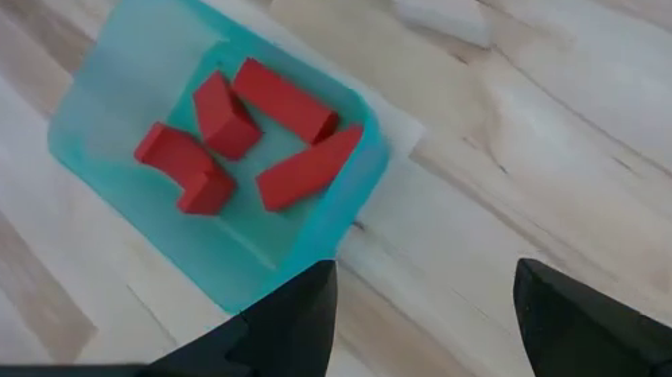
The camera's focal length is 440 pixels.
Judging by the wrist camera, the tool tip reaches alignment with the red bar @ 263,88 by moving up.
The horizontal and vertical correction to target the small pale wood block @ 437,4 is 2cm right and 8cm up.
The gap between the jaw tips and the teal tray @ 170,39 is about 28cm.
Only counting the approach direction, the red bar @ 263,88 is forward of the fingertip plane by 19cm.
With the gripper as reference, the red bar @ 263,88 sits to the left.
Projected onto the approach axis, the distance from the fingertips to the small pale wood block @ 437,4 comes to 20cm.
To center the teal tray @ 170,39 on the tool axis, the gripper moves 16cm left and 6cm up.
